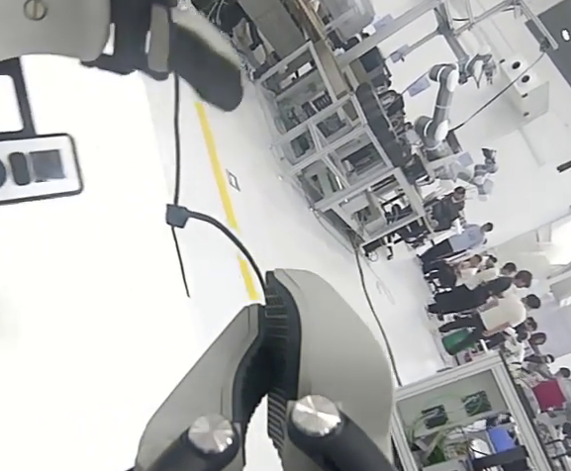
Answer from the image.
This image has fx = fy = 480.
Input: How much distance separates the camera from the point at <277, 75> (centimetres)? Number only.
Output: 572.8
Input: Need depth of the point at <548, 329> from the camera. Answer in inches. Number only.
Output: 274.4
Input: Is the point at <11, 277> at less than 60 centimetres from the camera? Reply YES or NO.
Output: YES
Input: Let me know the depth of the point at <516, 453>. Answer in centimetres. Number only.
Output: 304.1
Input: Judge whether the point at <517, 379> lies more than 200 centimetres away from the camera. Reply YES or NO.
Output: YES
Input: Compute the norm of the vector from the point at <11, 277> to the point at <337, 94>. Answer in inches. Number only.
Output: 177.8
